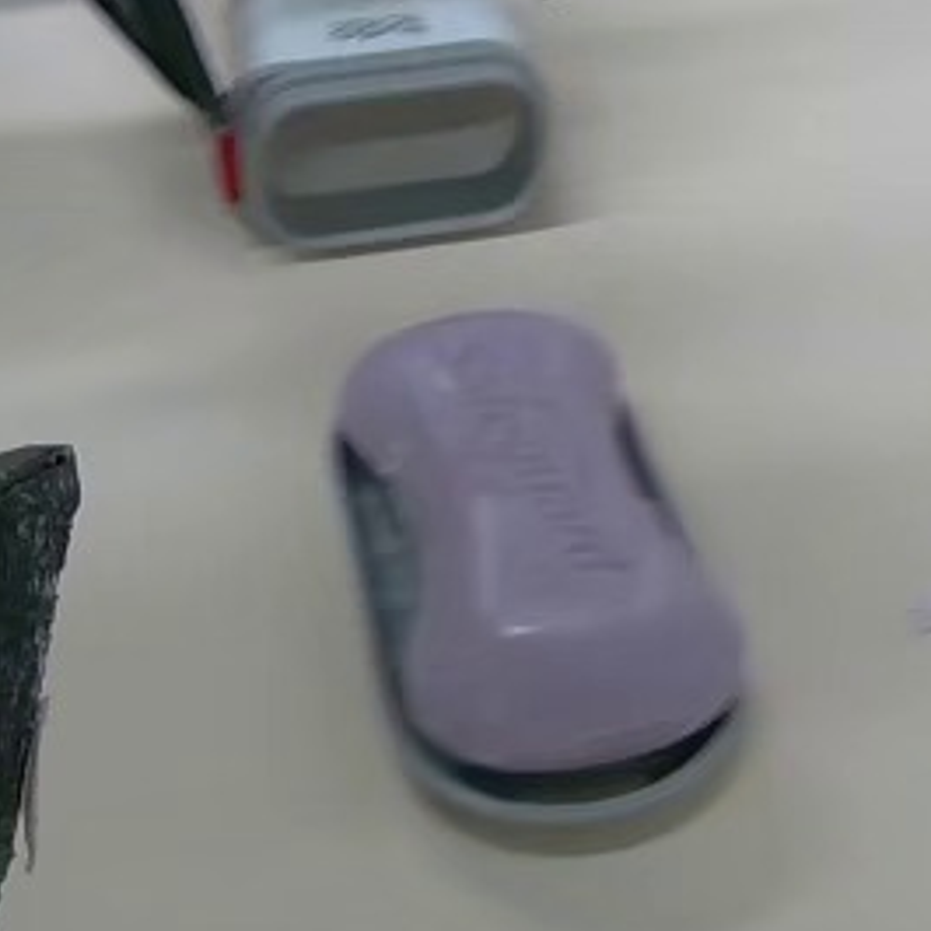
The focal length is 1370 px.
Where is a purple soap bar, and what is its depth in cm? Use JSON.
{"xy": [561, 638], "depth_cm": 18.7}
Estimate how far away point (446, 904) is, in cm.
18.8
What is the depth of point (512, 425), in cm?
21.5
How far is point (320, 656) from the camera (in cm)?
22.1
